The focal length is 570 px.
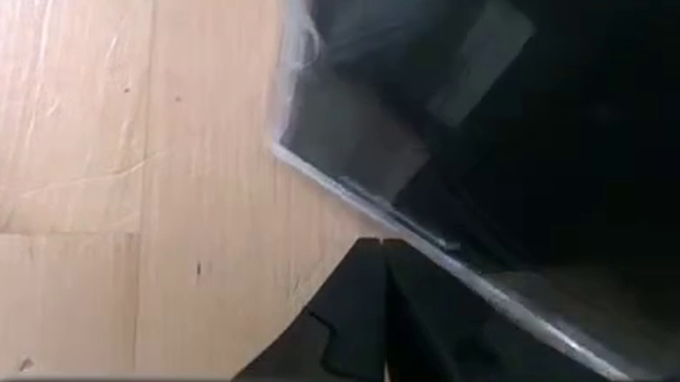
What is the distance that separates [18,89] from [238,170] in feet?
0.18

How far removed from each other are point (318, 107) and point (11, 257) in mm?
73

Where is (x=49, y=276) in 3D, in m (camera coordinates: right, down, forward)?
(-0.061, 0.018, 0.116)

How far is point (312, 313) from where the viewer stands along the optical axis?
74 mm

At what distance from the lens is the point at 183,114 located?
11.6cm

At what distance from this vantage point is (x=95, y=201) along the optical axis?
116 mm

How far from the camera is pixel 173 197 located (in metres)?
0.11

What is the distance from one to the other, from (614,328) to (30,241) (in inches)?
4.61

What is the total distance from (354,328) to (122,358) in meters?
0.06

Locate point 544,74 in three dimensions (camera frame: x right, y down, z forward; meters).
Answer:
(0.038, -0.022, 0.104)

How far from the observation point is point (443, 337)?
69 mm

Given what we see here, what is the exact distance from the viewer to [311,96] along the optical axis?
0.11 m

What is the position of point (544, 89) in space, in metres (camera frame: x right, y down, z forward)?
(0.038, -0.019, 0.104)

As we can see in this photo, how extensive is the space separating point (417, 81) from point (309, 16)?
2.6 cm

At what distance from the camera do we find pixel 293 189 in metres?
0.11

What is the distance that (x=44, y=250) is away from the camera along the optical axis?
0.12 metres

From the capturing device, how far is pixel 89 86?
0.12m
